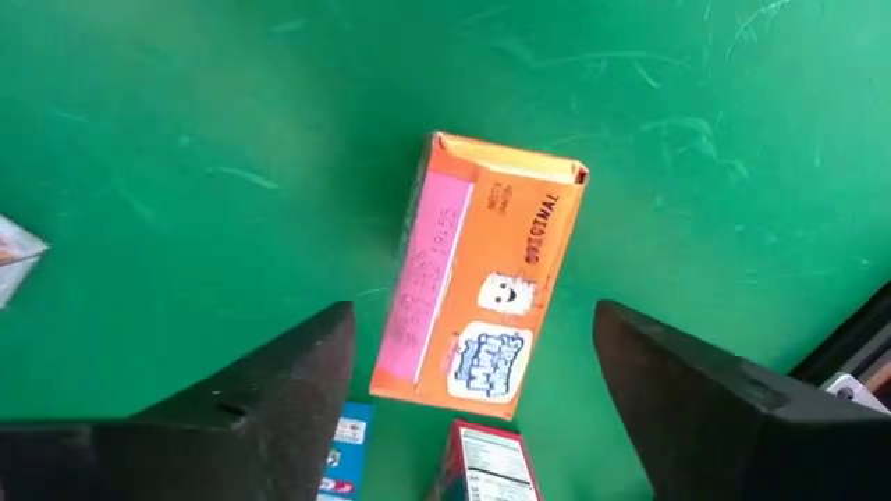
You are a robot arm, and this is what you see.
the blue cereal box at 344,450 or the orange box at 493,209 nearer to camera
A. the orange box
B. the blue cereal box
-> A. the orange box
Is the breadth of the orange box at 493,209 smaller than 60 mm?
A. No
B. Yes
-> B. Yes
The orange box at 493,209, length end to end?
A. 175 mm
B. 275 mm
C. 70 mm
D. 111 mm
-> C. 70 mm
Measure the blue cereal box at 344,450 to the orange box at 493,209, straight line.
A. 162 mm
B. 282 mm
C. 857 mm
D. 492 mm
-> A. 162 mm
